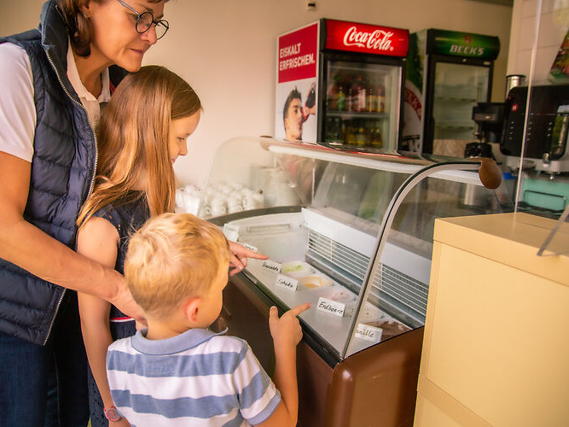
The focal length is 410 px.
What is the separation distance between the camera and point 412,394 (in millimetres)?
1207

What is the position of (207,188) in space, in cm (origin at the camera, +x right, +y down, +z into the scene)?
(-44, -14, 232)

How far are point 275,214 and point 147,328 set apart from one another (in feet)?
3.72

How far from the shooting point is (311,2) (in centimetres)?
442

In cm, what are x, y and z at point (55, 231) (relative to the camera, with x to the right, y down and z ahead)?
(-61, 5, 107)

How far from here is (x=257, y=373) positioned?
3.14 feet

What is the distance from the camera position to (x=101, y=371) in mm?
1228

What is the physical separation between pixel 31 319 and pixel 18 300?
0.06m

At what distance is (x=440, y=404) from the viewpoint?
1.09 meters

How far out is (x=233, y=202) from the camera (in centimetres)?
231

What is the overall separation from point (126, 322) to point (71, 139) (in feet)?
1.86

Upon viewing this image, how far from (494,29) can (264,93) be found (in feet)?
11.9

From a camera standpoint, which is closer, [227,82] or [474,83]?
[227,82]

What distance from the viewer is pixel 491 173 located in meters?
1.27

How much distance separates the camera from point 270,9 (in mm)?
4295

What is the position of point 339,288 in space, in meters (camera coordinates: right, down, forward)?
(0.21, 0.29, 1.59)

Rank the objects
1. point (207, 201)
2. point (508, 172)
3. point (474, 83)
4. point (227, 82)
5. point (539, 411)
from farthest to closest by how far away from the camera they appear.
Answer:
point (474, 83), point (227, 82), point (508, 172), point (207, 201), point (539, 411)

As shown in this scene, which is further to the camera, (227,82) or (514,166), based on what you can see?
(227,82)

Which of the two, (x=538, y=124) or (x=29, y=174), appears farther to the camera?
(x=538, y=124)

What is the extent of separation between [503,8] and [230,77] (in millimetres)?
4149

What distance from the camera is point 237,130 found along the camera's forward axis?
4370 millimetres

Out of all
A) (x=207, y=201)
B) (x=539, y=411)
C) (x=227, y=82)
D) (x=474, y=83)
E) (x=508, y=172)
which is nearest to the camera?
(x=539, y=411)

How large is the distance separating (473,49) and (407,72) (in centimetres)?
74
